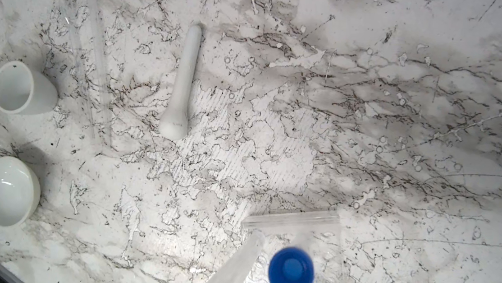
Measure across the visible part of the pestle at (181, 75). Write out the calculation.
Actual span ≈ 9.5 cm
Edges: (171, 140), (189, 28)
Apparent span = √((189 − 171)² + (140 − 28)²) = 113 px
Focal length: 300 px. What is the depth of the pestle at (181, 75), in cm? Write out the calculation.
Depth = focal length × actual span ÷ apparent span = 300 × 9.5 ÷ 113 = 25.2 cm
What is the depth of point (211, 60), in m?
0.28
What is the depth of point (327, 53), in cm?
26.0
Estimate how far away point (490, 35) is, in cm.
23.7
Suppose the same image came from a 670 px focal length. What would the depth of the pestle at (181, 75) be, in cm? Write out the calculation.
Depth = focal length × actual span ÷ apparent span = 670 × 9.5 ÷ 113 = 56.3 cm
